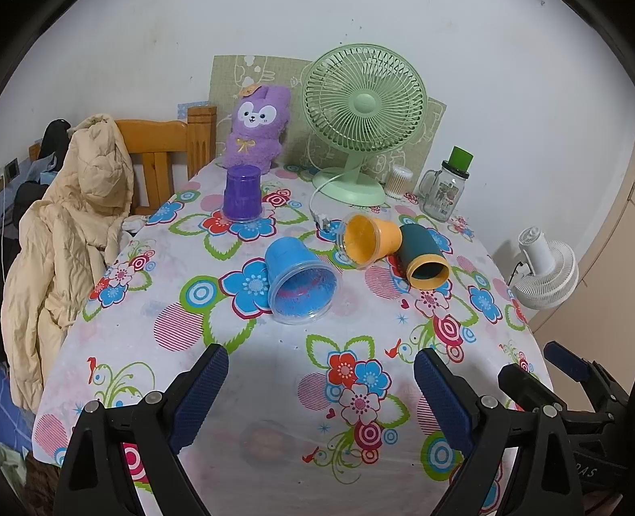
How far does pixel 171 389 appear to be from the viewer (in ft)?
0.234

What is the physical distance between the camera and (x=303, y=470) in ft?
0.478

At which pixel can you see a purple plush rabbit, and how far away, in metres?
[255, 128], 0.480 metres

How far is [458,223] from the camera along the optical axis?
23.14 inches

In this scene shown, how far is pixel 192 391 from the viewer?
0.074 metres

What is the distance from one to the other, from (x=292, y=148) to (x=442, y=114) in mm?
414

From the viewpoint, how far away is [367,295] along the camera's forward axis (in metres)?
0.315

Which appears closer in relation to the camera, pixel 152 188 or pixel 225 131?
pixel 225 131

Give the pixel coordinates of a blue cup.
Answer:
(299, 279)

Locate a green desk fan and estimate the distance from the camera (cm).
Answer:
(363, 117), 36.3 cm

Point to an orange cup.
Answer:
[369,238]

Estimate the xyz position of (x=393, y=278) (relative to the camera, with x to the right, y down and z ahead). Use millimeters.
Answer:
(112, 29, 352)

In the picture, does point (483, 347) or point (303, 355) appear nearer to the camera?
point (303, 355)

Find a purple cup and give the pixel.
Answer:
(241, 192)

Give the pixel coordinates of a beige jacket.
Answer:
(71, 222)

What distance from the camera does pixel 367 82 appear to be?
32.2 cm

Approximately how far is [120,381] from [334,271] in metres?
0.245

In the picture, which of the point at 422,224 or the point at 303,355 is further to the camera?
the point at 422,224

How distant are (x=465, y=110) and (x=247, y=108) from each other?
1.833ft

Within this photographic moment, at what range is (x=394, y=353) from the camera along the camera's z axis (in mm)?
252

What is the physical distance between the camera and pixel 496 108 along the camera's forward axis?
47.0cm

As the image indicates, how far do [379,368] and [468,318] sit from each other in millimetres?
186

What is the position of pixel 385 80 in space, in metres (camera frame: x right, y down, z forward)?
(0.110, -0.293, 0.318)
